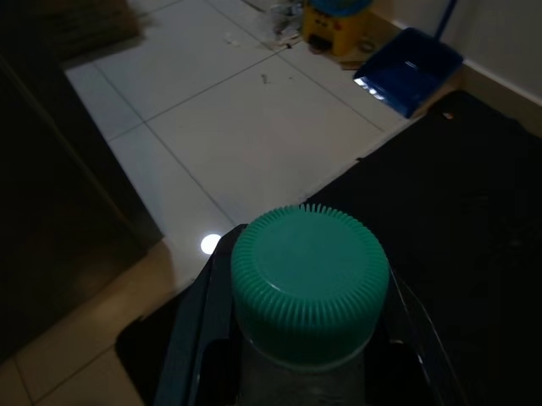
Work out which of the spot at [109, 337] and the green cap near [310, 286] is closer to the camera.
The green cap near [310, 286]
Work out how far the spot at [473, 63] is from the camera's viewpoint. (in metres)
Around 1.131 metres
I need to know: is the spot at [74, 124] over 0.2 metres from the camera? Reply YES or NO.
YES
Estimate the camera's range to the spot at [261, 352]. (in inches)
Around 2.7 inches
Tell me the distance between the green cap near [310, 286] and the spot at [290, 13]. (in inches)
Around 61.6 inches
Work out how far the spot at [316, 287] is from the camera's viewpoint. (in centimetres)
Around 6.2 centimetres
